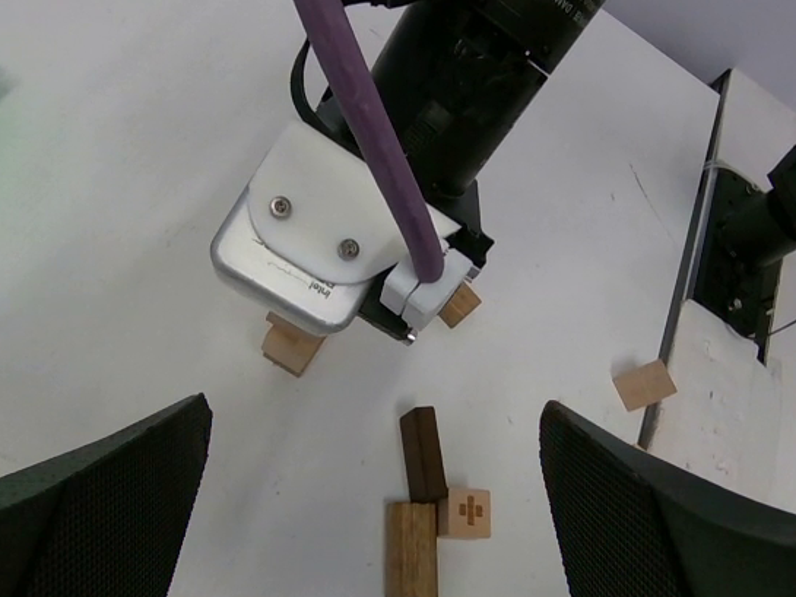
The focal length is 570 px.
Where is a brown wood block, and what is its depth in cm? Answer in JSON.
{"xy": [411, 521], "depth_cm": 36.1}
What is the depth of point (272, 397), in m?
0.375
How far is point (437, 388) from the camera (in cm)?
41.9
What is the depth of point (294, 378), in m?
0.385
